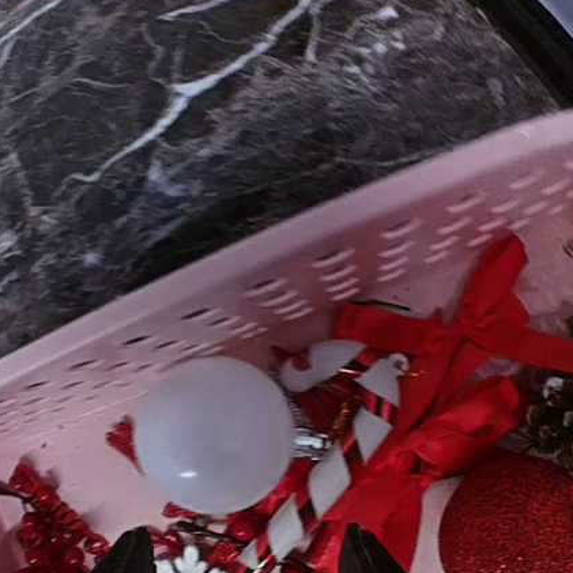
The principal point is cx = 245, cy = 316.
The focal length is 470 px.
Operator: What are the components, in millimeters, of the vector that starts at the fingertips and ends at the white ball? Use camera axes x right, y down, z forward.
Robot: (-9, -23, 29)
